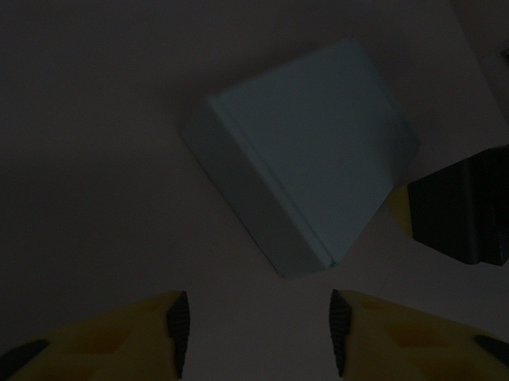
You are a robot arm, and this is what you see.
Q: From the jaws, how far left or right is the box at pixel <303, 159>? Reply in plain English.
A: 2.3 centimeters right to line up with the box at pixel <303, 159>.
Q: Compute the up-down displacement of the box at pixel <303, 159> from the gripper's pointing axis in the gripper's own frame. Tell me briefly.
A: Should be 1.5 centimeters up.
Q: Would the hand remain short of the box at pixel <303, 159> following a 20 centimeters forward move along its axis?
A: no
